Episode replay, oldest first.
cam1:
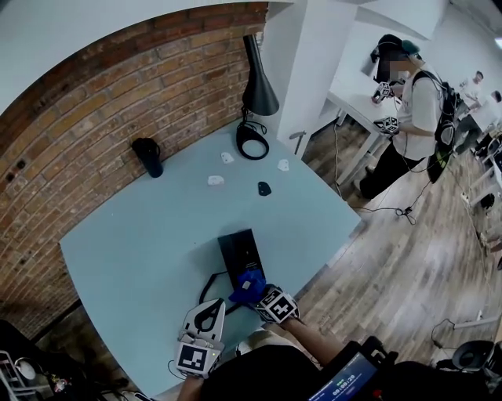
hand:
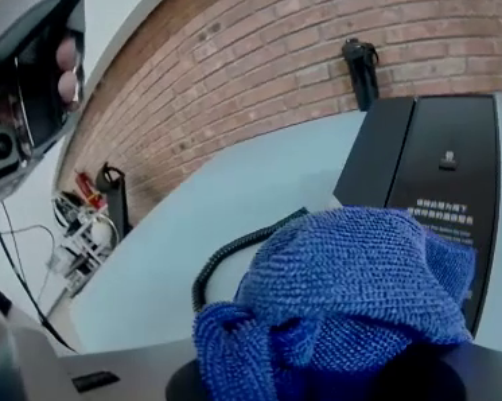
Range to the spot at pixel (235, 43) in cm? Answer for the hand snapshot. Approximately 66.3 cm.
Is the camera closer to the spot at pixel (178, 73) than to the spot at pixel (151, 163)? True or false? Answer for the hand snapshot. True.
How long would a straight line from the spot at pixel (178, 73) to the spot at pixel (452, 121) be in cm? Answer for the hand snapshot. They're about 101.1 cm apart.
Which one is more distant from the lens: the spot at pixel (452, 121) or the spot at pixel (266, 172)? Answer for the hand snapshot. My answer is the spot at pixel (266, 172).
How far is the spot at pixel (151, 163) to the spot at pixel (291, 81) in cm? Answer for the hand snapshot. Straight line: 103.3 cm.
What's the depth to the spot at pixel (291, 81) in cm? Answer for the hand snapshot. It's about 64.5 cm away.
